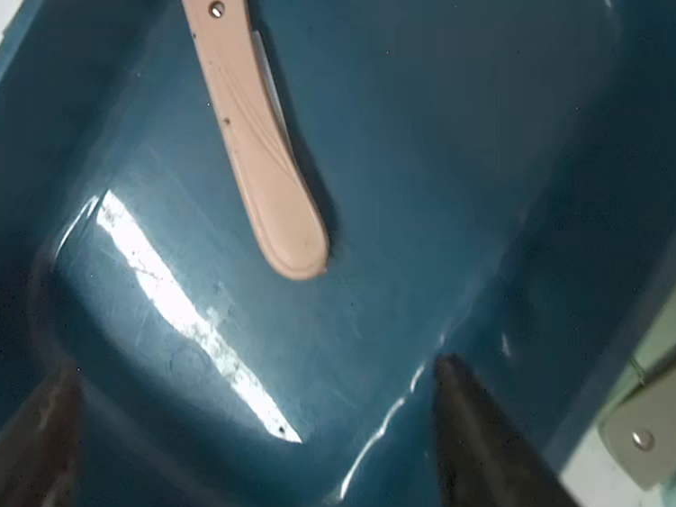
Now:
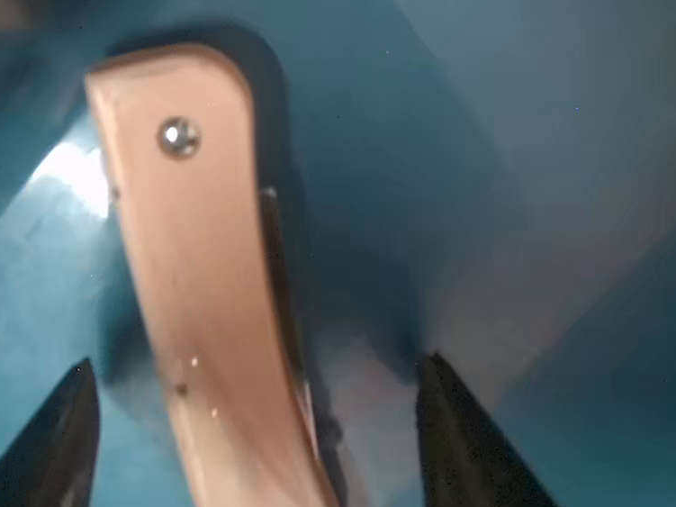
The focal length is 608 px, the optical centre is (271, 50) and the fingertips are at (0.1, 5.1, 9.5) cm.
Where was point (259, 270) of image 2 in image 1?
[254, 66]
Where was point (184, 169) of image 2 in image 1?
[220, 22]
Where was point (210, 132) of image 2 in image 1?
[228, 6]
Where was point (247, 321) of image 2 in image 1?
[252, 89]
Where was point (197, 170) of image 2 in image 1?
[225, 22]
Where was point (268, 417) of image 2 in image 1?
[267, 133]
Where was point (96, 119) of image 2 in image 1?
[185, 7]
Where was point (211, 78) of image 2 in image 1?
out of view
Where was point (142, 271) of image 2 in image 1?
[207, 68]
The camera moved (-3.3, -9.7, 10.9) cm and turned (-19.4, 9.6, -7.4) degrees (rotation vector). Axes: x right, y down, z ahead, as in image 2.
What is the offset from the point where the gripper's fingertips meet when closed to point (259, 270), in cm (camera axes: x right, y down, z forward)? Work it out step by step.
Same point in image 1: (254, 66)
Lens distortion: small
Corrected for the turn = (254, 66) rotated by (19.4, -9.6, 7.4) degrees = (158, -158)
Shift in y = -158 − 270 = -428 px
Pixels from centre = -158 − 50 = -208 px
Depth = (focal length × move down − pixels from centre × move ahead) ÷ shift = (608 × (-9.7) − (-208) × 10.9) ÷ (-428) = (-5897.6 − (-2267.2)) ÷ (-428) = -3630.4 ÷ (-428) = 8.5 cm
Right of the camera ≈ -0.2 cm
Down from the camera ≈ 2.9 cm
From the fingertips = (right, down, depth) − fingertips = (-0.2, 2.9, 8.5) − (0.1, 5.1, 9.5) = (-0.3, -2.2, -1.0) cm
Between the fingers? no
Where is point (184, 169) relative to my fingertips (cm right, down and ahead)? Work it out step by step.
Same point in image 1: (220, 22)
Lens distortion: small
Corrected for the turn = (220, 22) rotated by (19.4, -9.6, 7.4) degrees = (125, -215)
Shift in y = -215 − 169 = -384 px
Pixels from centre = -215 − 50 = -265 px
Depth = (focal length × move down − pixels from centre × move ahead) ÷ shift = (608 × (-9.7) − (-265) × 10.9) ÷ (-384) = (-5897.6 − (-2888.5)) ÷ (-384) = -3009.1 ÷ (-384) = 7.8 cm
Right of the camera = (x − centre x) × depth ÷ focal length = (184 − 271) × 7.8 ÷ 608 = -1.1 cm
Down from the camera = (y − centre y) × depth ÷ focal length = (169 − 50) × 7.8 ÷ 608 = 1.5 cm
From the fingertips = (right, down, depth) − fingertips = (-1.1, 1.5, 7.8) − (0.1, 5.1, 9.5) = (-1.2, -3.6, -1.7) cm
Between the fingers? no
